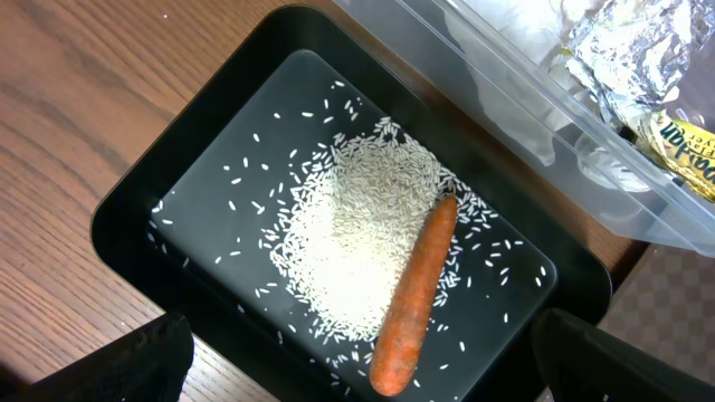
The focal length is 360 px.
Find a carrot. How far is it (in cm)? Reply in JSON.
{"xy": [400, 340], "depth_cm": 22.3}
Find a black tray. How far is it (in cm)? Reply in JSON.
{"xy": [202, 289], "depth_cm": 23.8}
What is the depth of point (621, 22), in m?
0.20
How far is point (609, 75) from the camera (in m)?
0.20
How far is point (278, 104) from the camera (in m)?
0.24
